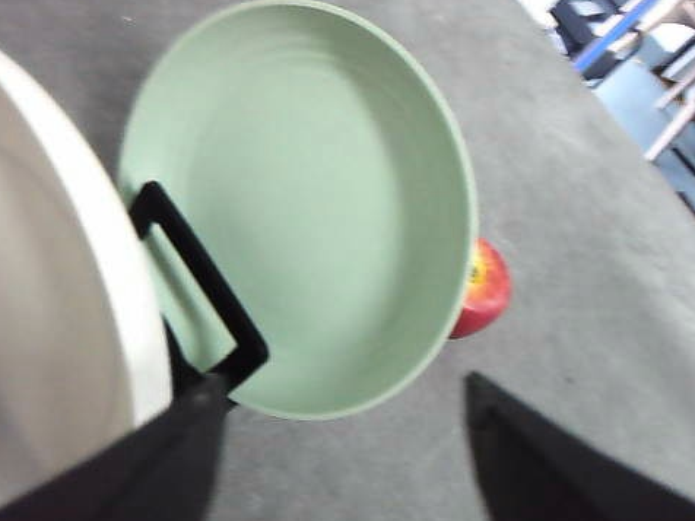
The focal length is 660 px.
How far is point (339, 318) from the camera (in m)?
0.331
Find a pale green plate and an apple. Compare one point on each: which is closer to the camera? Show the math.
Pale green plate: at (302, 143), depth ≈ 32.8 cm
Apple: at (488, 283), depth ≈ 43.6 cm
Comparison: 32.8 < 43.6
Closer: pale green plate
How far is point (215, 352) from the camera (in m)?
0.341
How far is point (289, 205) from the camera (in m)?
0.337
